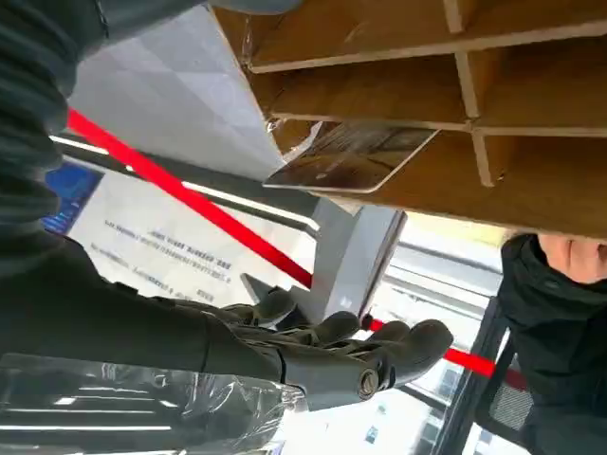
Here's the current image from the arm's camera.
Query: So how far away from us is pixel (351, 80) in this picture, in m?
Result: around 0.179 m
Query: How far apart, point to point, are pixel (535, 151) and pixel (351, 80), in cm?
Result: around 8.2 cm
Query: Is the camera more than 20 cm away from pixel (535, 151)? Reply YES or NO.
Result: NO
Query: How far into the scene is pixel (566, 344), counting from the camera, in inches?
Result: around 20.9 in
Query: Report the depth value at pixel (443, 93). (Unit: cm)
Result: around 14.3 cm
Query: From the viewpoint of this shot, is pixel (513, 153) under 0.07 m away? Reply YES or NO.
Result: NO
